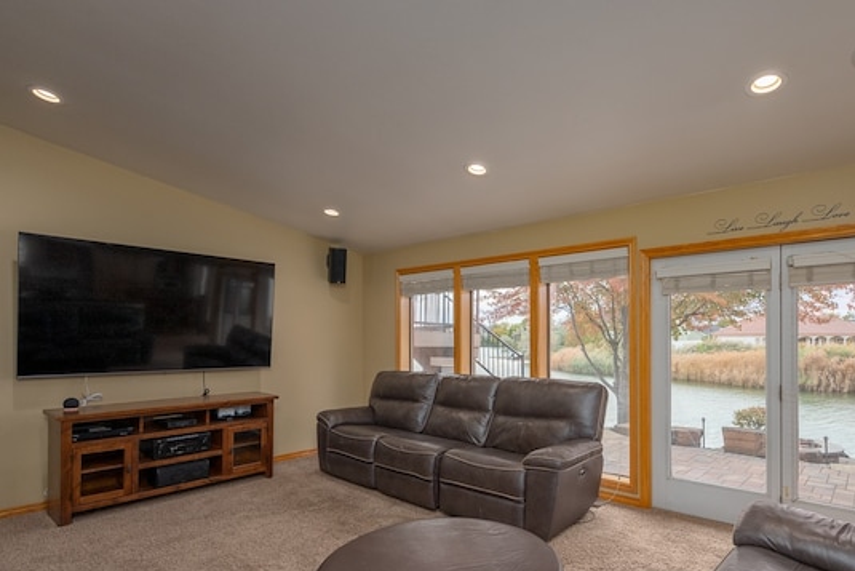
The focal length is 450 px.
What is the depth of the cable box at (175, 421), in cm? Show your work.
Edge pixels: (147, 424), (198, 419)
Actual size ≈ 41.6 cm
Apparent size = sqrt((198 - 147)^2 + (424 - 419)^2) = 51 px
Depth = focal length * actual size / apparent size = 450 * 41.6 / 51 = 367.1 cm
